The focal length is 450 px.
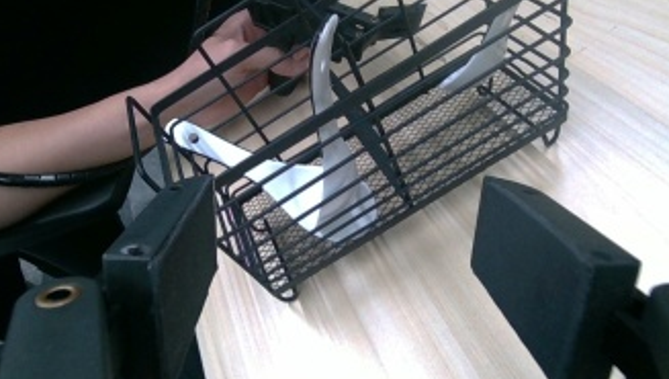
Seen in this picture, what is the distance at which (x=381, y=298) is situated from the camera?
0.272 metres

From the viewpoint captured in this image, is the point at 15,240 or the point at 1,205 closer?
the point at 1,205

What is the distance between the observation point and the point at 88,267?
0.483m

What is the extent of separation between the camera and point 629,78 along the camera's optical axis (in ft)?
0.969

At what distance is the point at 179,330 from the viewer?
3.02 inches

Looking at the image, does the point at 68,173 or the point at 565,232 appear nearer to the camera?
the point at 565,232

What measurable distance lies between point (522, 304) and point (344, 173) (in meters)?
0.141

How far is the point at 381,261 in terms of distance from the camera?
0.285 m

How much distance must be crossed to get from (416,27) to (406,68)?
0.567 ft

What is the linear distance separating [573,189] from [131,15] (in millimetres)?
1087

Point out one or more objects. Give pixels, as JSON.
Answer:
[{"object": "basket", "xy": [442, 119]}]

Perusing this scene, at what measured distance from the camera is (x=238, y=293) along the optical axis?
309mm

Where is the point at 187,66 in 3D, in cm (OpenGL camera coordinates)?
(-11.8, 9.8, -34.4)

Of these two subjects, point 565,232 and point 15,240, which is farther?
point 15,240

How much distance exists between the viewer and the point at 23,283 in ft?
3.745

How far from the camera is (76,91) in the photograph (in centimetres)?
111.9

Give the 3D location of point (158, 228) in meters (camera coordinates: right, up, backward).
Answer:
(-0.031, -0.007, -0.075)

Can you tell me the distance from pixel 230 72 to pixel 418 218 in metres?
0.167
